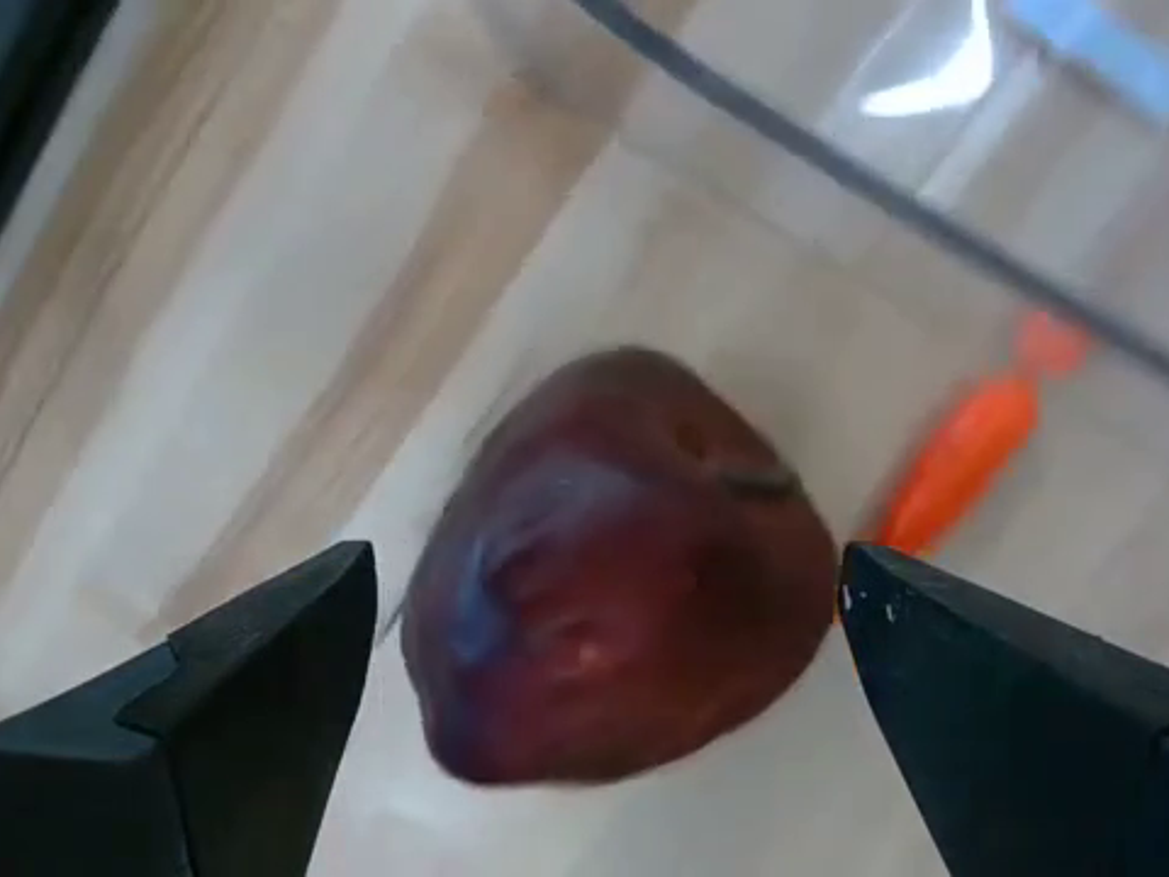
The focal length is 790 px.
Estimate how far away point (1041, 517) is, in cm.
15.8
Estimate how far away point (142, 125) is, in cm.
15.3
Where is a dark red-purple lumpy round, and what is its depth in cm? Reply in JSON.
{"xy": [612, 573], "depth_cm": 10.4}
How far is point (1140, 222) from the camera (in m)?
0.15
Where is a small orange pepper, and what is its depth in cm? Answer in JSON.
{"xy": [960, 464], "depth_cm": 15.2}
